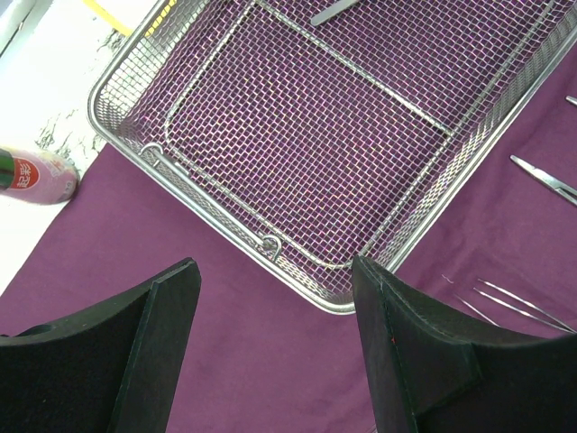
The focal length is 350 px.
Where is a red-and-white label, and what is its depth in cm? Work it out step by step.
Pixel: (27, 175)
Edge pixels: (24, 189), (27, 159)
Span in pixels = √((27 - 24)² + (189 - 159)²) = 30 px
Physical span ≈ 2.3 cm
Distance = focal length × physical span / span in pixels = 350 × 2.3 / 30 = 26.8 cm
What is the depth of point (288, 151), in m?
0.306
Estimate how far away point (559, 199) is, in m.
0.279
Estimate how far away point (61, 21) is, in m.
0.339
